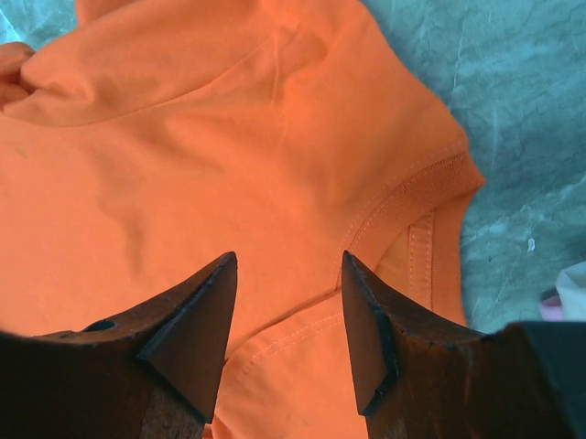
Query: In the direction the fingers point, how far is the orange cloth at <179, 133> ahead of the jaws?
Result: ~0.087 meters
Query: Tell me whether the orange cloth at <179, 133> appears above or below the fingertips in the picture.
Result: Above
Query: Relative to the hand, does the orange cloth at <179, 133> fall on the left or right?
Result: Left
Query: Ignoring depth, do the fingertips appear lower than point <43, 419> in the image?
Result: No
